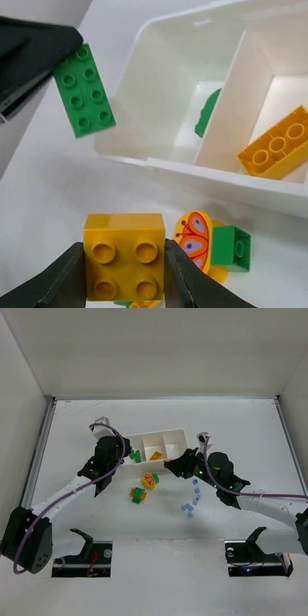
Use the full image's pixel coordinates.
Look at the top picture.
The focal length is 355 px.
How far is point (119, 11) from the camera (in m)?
0.56
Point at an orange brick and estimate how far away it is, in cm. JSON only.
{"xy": [280, 142], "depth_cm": 27.8}
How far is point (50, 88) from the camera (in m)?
0.64
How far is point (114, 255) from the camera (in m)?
0.13
